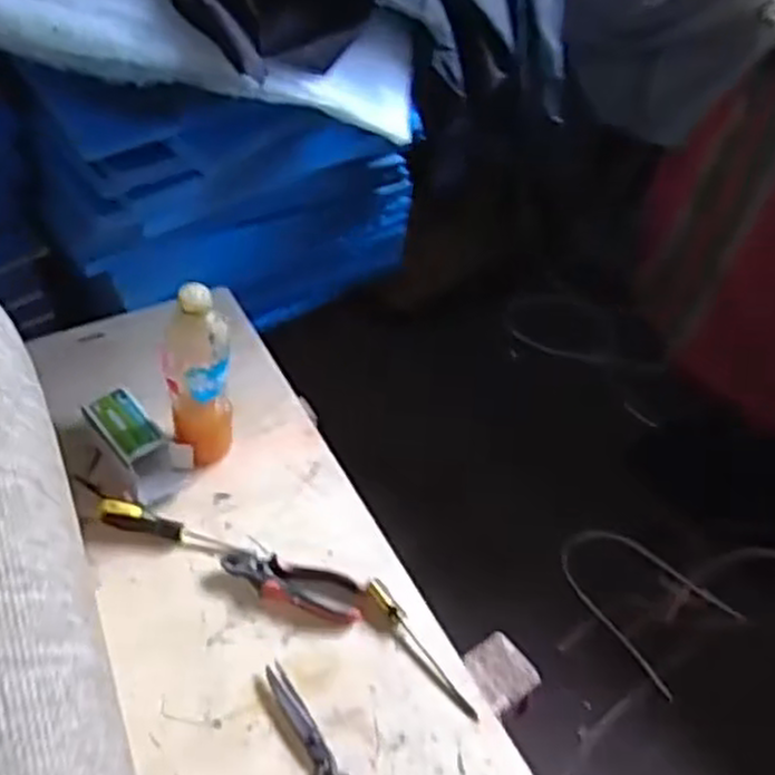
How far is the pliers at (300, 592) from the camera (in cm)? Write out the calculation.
Edges: (219, 563), (362, 604)
Real size across the line of sight ~ 17.6 cm
Apparent size = sqrt((362 - 219)**2 + (604 - 563)**2) = 149 px
Focal length ~ 830 px
Depth = focal length * real size / apparent size = 830 * 17.6 / 149 = 98.0 cm
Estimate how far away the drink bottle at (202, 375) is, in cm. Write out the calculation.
Edges: (191, 283), (200, 469)
Real size across the line of sight ~ 22.4 cm
Apparent size = sqrt((200 - 191)**2 + (469 - 283)**2) = 186 px
Depth = focal length * real size / apparent size = 830 * 22.4 / 186 = 100.0 cm
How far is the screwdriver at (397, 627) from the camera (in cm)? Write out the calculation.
Edges: (365, 582), (476, 723)
Real size across the line of sight ~ 20.4 cm
Apparent size = sqrt((476 - 365)**2 + (723 - 582)**2) = 179 px
Depth = focal length * real size / apparent size = 830 * 20.4 / 179 = 94.6 cm
